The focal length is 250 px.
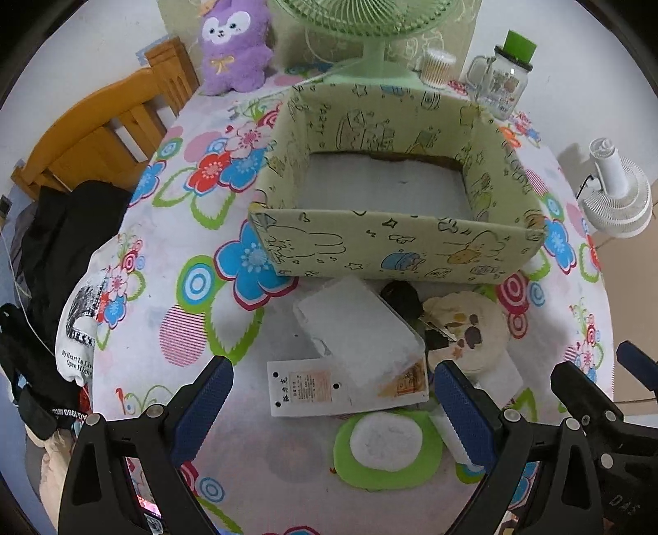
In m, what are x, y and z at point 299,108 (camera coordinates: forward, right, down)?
(0.184, -0.029, -0.160)

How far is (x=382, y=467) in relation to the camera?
14.6cm

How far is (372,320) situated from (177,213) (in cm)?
24.7

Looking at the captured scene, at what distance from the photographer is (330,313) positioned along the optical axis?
167 millimetres

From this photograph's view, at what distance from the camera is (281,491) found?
0.531ft

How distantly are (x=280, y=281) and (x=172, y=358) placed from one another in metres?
0.129

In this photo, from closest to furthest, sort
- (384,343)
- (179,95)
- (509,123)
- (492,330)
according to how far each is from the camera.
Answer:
(384,343), (492,330), (509,123), (179,95)

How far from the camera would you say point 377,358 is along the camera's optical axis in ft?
0.476

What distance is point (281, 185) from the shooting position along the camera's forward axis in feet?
0.514

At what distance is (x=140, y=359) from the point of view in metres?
0.196

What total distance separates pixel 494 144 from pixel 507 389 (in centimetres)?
21.6

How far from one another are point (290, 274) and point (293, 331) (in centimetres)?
4.7

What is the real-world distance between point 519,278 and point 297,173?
24.7 cm

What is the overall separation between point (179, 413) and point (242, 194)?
237 millimetres

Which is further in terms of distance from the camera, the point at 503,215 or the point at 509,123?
the point at 509,123

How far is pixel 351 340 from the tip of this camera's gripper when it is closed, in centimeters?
2.6

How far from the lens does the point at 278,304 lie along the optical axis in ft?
0.696

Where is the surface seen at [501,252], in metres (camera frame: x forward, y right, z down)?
(0.140, 0.113, -0.023)

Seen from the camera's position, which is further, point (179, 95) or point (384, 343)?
point (179, 95)

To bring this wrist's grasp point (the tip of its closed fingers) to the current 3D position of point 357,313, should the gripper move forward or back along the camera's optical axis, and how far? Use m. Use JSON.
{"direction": "forward", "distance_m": 0.036}

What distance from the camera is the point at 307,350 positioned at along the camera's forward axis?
0.200 m

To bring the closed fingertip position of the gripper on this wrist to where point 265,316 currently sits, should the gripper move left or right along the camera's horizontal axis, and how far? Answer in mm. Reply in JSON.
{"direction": "left", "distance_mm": 56}

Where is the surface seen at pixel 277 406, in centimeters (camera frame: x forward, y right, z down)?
(16.9, -4.0, 8.9)

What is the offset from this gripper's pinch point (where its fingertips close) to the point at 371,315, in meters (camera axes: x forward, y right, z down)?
(0.035, 0.027, -0.016)

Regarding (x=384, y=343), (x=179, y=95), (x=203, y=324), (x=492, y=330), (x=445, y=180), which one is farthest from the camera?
(x=179, y=95)

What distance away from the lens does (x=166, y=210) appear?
24.8cm
